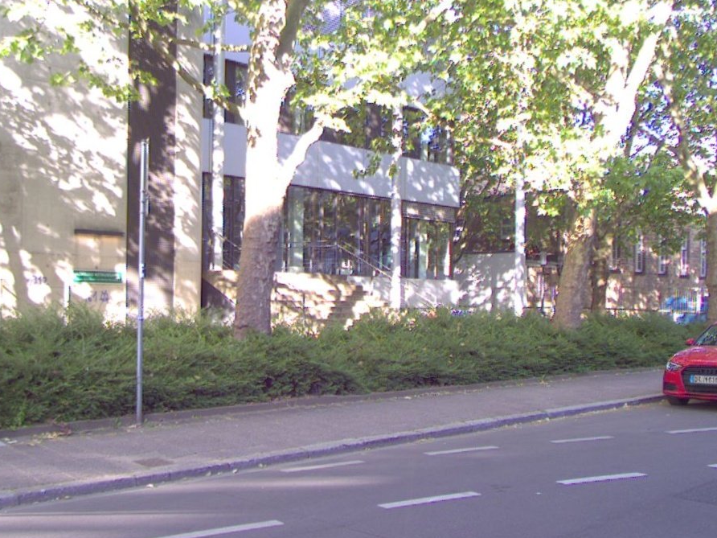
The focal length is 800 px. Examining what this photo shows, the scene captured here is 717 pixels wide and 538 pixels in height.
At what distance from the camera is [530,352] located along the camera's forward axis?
15.8 meters

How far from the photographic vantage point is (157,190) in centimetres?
1871

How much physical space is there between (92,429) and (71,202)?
974 centimetres

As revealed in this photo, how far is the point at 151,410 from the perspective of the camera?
9.29 meters

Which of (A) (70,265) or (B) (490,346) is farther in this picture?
(A) (70,265)

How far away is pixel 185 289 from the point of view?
1927cm

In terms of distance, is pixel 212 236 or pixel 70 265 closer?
pixel 70 265

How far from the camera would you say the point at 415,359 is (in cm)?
1326

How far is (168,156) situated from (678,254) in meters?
47.9

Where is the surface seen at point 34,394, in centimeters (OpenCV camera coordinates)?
(-361, 135, 850)

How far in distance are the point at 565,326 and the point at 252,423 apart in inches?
383

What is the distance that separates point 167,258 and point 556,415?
407 inches

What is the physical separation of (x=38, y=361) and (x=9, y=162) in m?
8.77

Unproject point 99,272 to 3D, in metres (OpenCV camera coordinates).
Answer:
(-5.86, 0.06, 17.47)

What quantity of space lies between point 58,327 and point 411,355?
5810 mm

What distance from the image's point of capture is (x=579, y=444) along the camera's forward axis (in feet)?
30.6

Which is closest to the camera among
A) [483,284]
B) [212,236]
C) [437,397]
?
[437,397]

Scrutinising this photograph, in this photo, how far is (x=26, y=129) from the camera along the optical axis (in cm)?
1625

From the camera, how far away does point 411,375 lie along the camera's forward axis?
1315 cm

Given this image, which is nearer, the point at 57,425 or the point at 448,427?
the point at 57,425

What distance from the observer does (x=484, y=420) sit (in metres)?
10.8

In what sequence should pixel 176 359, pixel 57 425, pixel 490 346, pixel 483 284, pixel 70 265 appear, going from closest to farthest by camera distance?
pixel 57 425, pixel 176 359, pixel 490 346, pixel 70 265, pixel 483 284

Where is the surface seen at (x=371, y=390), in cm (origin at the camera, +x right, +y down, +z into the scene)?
(17, 177, 1217)
